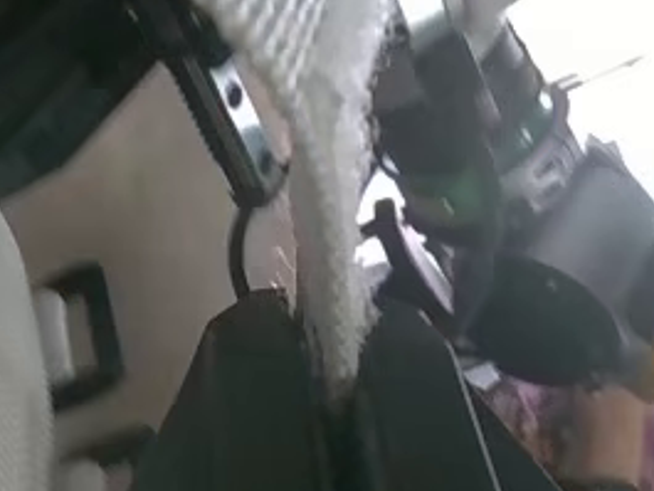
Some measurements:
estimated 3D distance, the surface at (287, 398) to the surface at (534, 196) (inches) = 11.4
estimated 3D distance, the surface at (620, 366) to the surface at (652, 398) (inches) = 0.7
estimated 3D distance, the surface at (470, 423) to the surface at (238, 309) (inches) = 1.0
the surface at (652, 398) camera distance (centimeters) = 37.6
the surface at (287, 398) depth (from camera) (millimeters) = 71
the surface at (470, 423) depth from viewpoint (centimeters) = 7.0
